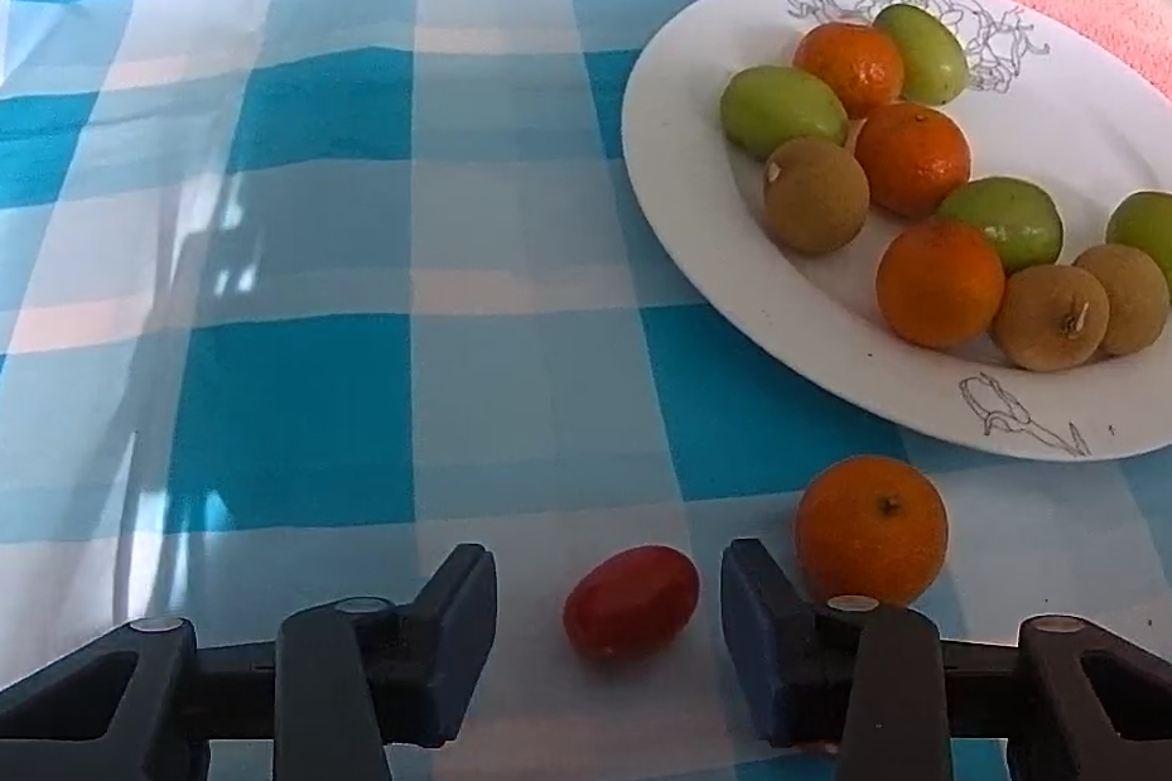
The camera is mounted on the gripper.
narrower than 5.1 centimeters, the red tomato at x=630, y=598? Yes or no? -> yes
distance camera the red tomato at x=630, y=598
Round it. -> 17 centimeters
